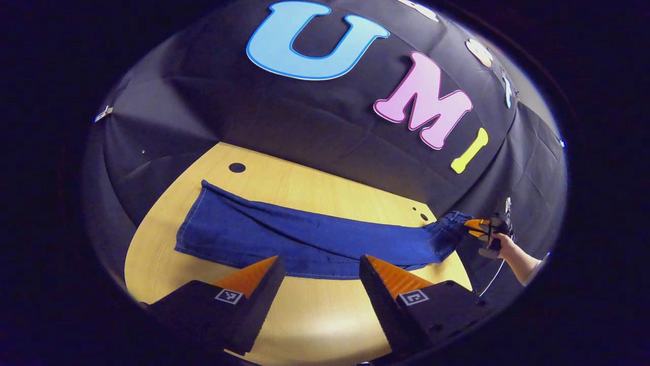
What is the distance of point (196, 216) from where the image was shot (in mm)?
278

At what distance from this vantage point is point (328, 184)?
0.57 m

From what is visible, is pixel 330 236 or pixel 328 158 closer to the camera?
pixel 330 236

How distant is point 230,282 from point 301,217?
0.32 m

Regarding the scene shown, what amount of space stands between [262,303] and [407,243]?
533mm

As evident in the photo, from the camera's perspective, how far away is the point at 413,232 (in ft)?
1.76

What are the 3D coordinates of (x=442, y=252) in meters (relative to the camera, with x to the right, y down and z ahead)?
(0.458, 0.293, 0.459)

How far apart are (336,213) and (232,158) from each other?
397 mm

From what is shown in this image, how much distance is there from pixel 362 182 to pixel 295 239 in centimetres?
39.0

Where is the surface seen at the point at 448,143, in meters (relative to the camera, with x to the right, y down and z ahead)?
(0.481, -0.187, 0.479)

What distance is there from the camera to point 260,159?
52.5cm

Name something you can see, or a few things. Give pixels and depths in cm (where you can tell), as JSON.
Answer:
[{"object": "waist", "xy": [449, 229], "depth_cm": 47.1}, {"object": "cuffs", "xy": [186, 226]}]

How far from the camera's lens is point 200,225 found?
0.27m

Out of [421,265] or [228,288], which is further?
[421,265]

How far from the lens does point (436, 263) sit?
45.9 cm

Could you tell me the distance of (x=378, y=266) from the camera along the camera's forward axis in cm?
11.8

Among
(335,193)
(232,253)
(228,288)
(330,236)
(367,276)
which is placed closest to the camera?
(228,288)

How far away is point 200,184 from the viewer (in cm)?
34.6
